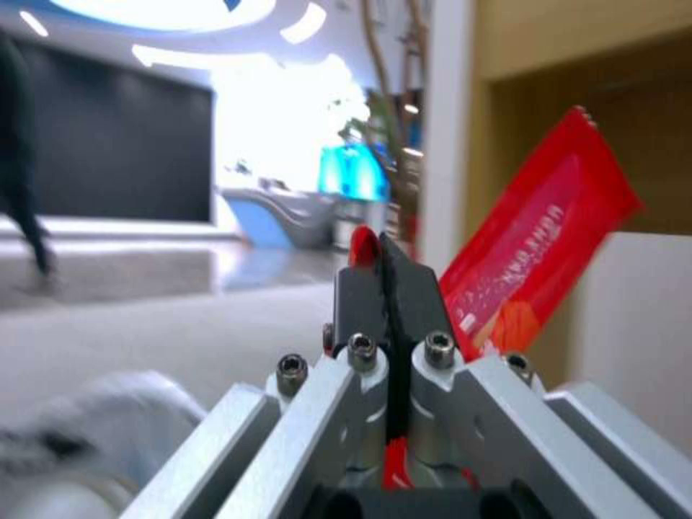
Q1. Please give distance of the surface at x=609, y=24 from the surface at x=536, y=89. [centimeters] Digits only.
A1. 9.8

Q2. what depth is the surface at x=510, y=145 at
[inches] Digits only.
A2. 15.5

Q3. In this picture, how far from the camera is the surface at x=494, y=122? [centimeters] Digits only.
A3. 38.4

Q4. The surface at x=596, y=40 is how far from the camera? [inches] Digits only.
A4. 12.0

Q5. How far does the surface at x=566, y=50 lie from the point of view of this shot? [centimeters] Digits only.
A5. 32.2

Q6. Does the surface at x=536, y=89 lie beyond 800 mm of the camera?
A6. no

